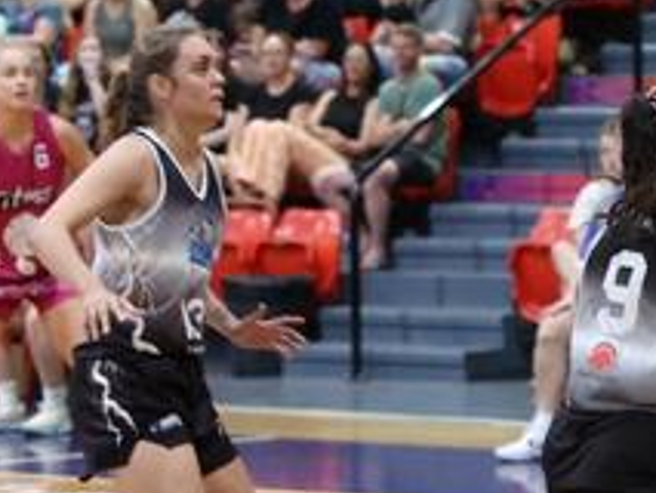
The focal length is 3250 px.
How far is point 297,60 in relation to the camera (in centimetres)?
2046

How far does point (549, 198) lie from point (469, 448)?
3.80m

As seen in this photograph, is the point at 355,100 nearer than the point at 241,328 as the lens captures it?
No

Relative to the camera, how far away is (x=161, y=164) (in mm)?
8133

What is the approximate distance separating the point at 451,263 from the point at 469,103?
1.36 metres

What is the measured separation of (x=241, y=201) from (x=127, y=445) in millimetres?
11983

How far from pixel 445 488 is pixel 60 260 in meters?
7.11

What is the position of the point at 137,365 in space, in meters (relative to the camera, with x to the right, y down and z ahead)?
(-0.47, 0.29, 8.08)

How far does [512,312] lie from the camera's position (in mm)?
18920

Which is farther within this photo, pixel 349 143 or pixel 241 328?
pixel 349 143

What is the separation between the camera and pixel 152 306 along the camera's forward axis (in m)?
8.12

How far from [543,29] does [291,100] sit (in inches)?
65.6

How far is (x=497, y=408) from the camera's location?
17647 millimetres

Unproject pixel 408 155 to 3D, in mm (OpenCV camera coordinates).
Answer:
(487, -553, 19771)

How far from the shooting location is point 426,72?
65.4 ft

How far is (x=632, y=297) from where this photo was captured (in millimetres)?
6925

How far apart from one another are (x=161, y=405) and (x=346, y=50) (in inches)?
493

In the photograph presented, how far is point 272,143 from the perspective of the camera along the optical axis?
64.6ft

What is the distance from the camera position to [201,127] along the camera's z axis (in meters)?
8.22

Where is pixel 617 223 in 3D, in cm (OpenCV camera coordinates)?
(63, -5, 705)
